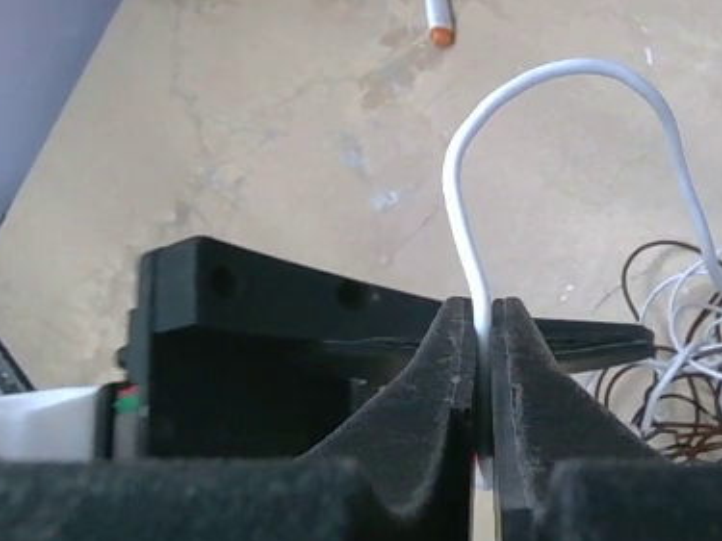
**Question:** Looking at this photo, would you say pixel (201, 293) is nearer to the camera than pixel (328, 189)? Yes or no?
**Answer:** Yes.

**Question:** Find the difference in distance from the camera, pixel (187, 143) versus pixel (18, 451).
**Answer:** 0.413 meters.

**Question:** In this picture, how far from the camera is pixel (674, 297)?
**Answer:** 0.348 meters.

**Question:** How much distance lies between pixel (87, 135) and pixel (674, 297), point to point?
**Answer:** 0.464 meters.

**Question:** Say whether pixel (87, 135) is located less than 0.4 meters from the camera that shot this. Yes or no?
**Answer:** No.

